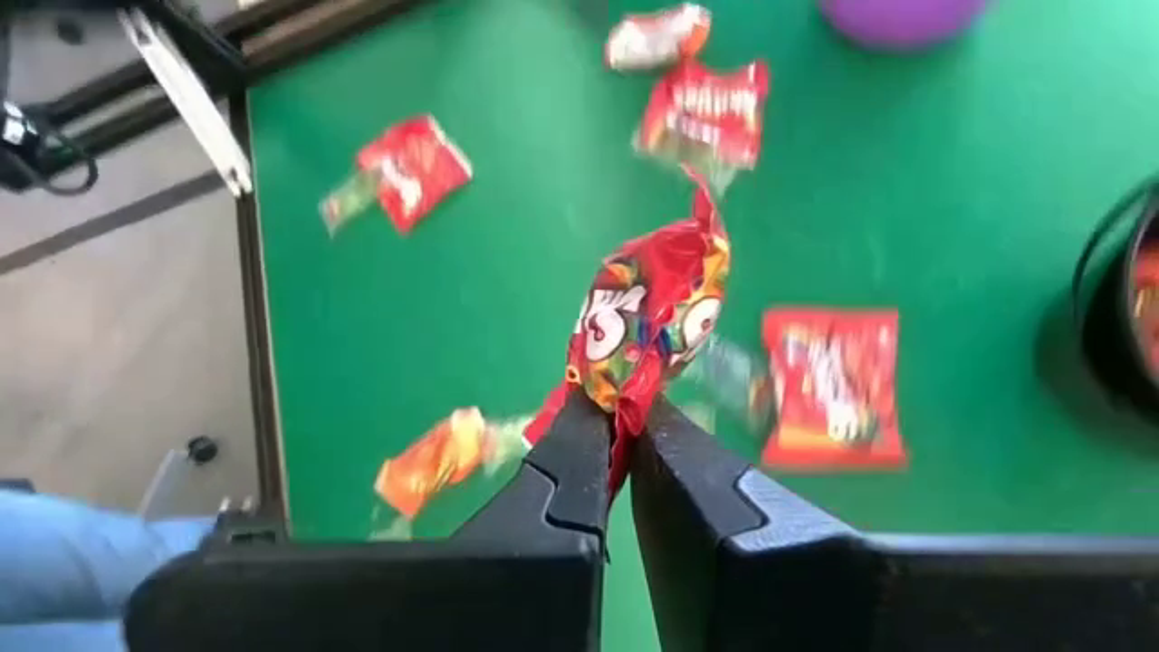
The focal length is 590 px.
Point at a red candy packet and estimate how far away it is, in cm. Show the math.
Position in the image: (830, 345)
Edge pixels: (833, 310), (833, 466)
Size in pixels = 466 − 310 = 156 px
Physical size ≈ 9.3 cm
Distance from the camera = focal length × physical size ÷ size in pixels = 590 × 9.3 ÷ 156 = 35.2 cm
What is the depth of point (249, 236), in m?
0.509
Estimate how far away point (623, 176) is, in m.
0.428
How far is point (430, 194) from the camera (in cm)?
46.1
